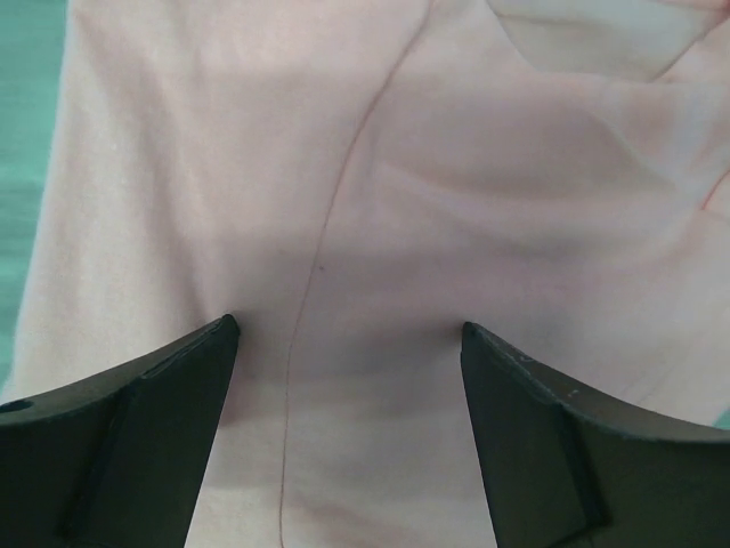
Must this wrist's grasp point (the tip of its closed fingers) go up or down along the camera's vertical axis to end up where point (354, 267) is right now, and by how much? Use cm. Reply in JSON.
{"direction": "up", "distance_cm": 2.1}

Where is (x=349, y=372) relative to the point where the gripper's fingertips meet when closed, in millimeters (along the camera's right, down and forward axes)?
(1, 15, 3)

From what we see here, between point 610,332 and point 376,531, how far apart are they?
0.370ft

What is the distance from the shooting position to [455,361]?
0.508ft

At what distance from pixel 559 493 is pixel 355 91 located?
4.71 inches

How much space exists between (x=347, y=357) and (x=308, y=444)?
3.5 cm

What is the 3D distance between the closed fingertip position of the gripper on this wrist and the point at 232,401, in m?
0.048

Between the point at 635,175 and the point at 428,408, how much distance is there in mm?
106

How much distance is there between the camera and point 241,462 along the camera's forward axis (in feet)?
0.517

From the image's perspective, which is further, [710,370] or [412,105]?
[710,370]

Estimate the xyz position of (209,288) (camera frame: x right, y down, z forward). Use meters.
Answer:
(-0.050, 0.004, 0.146)

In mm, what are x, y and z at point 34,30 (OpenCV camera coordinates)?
(-97, -73, 130)

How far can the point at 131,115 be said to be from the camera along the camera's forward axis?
136 millimetres

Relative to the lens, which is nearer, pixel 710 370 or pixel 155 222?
pixel 155 222

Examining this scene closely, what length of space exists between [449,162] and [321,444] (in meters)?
0.106

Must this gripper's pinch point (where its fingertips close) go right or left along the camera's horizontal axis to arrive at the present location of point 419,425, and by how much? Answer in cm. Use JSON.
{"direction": "right", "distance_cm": 2.6}

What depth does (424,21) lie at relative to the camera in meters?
0.136

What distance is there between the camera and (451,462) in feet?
0.525

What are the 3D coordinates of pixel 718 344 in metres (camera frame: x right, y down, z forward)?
(0.132, 0.025, 0.164)

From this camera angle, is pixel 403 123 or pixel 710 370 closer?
pixel 403 123

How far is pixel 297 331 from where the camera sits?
14.9cm

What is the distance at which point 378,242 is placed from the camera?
143mm

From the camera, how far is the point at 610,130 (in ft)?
0.479

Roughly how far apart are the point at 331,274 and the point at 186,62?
0.078 meters

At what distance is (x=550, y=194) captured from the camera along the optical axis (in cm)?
14.8
